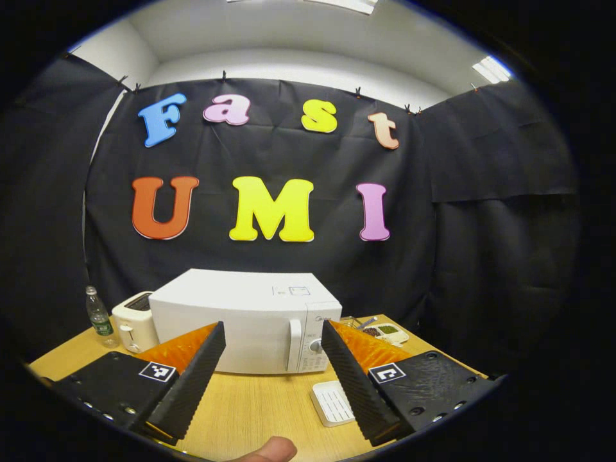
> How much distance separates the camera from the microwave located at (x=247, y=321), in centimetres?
Approximately 33.5cm.
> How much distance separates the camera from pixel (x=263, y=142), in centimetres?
Approximately 78.7cm.
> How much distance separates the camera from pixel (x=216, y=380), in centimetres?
Approximately 30.9cm.
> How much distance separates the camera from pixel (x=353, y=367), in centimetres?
Approximately 7.8cm.
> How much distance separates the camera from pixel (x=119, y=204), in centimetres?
Approximately 56.3cm.
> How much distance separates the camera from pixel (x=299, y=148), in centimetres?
Approximately 83.4cm.
